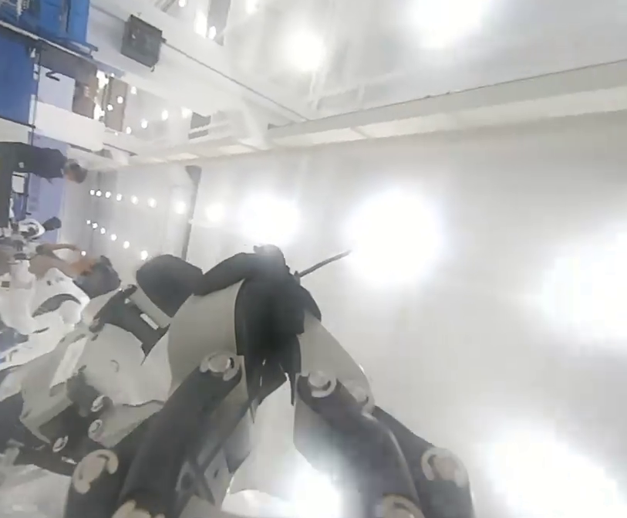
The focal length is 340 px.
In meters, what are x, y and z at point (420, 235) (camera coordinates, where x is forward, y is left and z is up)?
(2.418, -0.695, 0.133)

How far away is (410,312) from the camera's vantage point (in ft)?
8.025

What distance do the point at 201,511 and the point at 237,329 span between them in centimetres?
5.9

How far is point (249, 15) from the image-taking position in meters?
4.482

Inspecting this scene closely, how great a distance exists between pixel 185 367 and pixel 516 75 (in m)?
2.442

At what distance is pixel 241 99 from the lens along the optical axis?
3.412m

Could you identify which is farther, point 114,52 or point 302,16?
point 302,16

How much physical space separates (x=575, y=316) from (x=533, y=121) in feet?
3.599

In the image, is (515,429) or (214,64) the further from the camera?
(214,64)

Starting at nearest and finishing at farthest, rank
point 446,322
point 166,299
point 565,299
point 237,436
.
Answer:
point 237,436 < point 166,299 < point 565,299 < point 446,322

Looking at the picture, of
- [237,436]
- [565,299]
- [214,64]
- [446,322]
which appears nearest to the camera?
[237,436]

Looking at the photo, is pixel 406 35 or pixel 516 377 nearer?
pixel 516 377

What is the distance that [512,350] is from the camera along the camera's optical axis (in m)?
1.931

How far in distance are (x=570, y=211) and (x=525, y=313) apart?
538 mm

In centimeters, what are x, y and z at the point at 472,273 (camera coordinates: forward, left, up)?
(217.9, -93.2, -10.8)

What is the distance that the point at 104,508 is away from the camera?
0.211ft

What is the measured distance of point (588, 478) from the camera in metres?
1.574

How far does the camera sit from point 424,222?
2.443 meters

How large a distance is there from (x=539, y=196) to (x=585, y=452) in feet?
4.168

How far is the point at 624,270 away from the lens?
1.601 meters

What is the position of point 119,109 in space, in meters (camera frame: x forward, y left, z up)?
(6.144, 3.541, 2.654)

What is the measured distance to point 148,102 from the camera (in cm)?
628.5

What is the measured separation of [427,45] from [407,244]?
4.513ft
